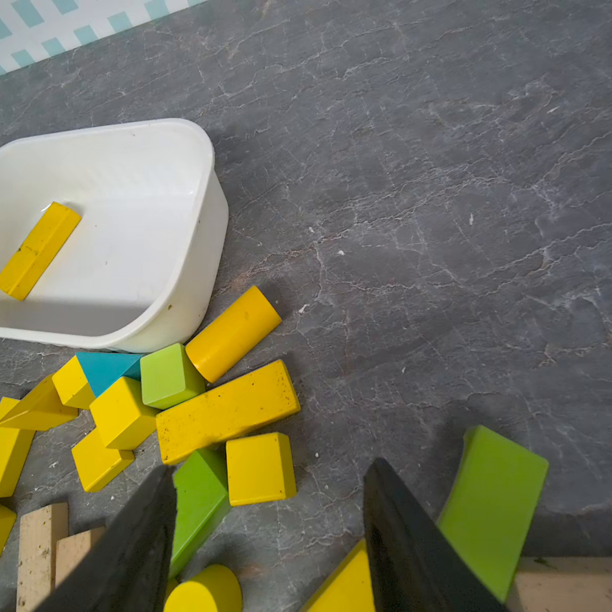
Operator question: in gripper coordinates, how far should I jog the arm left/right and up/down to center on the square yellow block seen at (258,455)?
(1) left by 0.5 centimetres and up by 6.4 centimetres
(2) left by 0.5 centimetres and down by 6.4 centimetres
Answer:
2
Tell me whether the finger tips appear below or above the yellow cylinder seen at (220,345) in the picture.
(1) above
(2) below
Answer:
2
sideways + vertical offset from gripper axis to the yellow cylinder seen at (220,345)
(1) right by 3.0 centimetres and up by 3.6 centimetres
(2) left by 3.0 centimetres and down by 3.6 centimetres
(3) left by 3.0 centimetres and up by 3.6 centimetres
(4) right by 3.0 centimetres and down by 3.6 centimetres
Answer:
2
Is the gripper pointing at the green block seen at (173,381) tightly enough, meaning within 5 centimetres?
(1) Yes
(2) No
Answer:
2
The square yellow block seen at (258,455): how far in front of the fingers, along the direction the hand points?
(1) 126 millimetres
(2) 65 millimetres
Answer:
2
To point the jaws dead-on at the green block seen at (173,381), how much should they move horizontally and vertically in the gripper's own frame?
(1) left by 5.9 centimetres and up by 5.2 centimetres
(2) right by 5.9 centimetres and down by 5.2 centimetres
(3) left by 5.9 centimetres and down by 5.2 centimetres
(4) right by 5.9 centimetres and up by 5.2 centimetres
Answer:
3
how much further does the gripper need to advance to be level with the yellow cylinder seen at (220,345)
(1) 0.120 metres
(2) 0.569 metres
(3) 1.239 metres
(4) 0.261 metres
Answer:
1
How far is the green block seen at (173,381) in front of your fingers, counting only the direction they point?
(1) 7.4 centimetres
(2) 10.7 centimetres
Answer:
2
